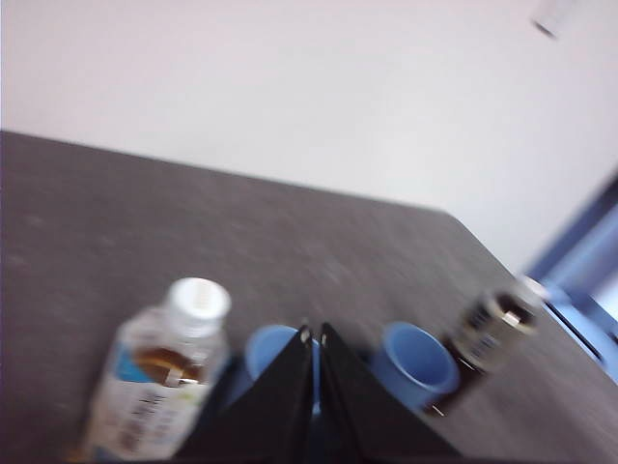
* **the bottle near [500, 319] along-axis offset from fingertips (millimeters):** 320
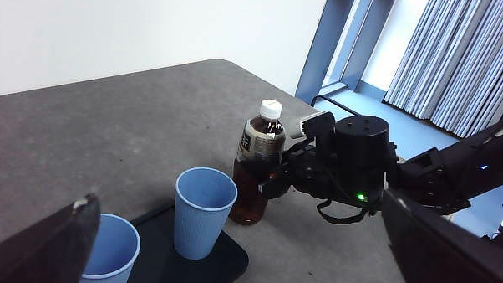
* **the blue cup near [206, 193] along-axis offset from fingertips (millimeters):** 369
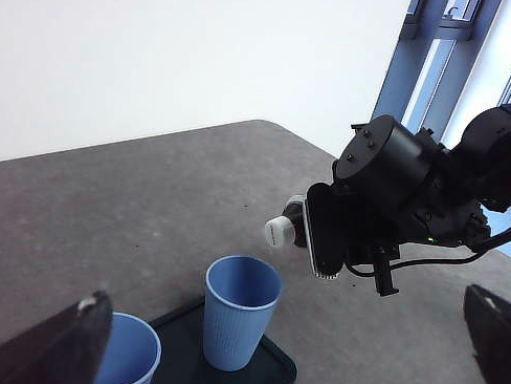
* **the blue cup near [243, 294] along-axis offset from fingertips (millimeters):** 369
